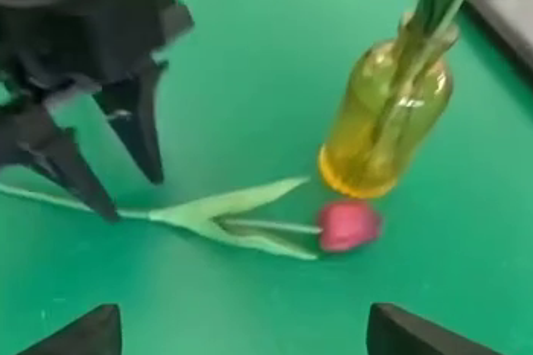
Pushing the bud rightward: does that bring it nearer the image centre?
[a] yes [b] no
=> b
If the image were displayed upside down on a monitor, which of the bud or the yellow vase would a viewer see further down the screen?
[a] the yellow vase [b] the bud
=> a
